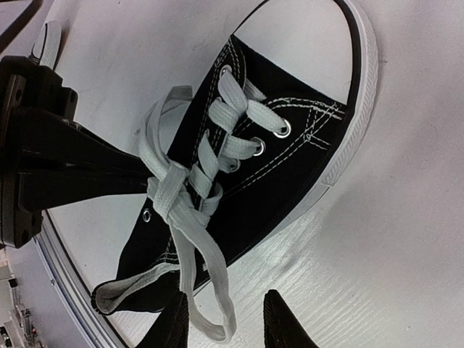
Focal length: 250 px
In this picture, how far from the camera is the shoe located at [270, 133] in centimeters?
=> 11.4
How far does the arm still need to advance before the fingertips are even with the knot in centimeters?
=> 2.9
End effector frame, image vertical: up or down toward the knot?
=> up
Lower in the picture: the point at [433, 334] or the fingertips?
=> the point at [433, 334]
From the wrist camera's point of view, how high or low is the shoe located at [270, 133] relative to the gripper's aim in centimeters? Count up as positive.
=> 5.4
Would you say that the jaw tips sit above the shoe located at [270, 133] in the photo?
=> no
